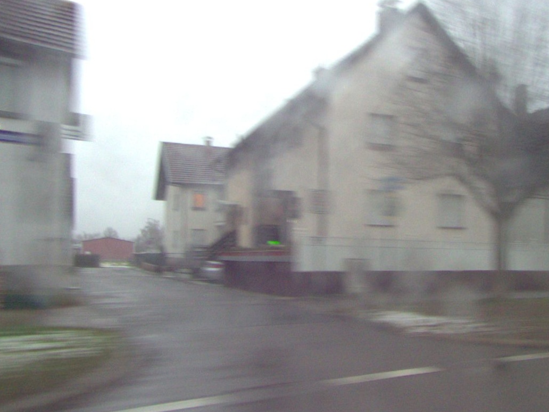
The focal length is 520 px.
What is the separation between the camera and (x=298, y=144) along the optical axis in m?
21.8

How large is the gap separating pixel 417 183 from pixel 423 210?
102cm

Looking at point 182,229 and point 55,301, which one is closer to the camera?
point 55,301

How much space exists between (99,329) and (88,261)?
60845 mm

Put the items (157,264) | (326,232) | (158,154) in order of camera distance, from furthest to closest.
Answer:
(158,154) → (157,264) → (326,232)

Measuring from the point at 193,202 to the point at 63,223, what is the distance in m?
26.4

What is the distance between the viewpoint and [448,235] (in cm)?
2089

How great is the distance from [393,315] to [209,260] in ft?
50.1

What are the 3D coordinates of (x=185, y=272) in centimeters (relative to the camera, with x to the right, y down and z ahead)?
(-467, 339, 2770)

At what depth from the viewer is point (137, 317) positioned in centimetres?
991

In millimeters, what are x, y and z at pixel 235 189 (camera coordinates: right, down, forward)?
(-2159, -872, 29761)

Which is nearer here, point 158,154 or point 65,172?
point 65,172

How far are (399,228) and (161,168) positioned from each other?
30801 millimetres

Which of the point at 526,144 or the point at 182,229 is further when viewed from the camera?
the point at 182,229

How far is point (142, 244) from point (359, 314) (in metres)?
47.3

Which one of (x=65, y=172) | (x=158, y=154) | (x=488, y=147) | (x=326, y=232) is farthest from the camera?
(x=158, y=154)

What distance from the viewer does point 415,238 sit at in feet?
57.6

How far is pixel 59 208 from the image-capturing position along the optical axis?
14114mm

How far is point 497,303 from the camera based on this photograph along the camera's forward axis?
37.9 feet

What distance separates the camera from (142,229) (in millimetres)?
55590

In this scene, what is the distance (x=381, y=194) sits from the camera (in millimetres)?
11404

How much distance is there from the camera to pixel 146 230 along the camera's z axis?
5566cm

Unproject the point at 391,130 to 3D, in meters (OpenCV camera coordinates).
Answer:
(4.55, -2.79, 20.38)
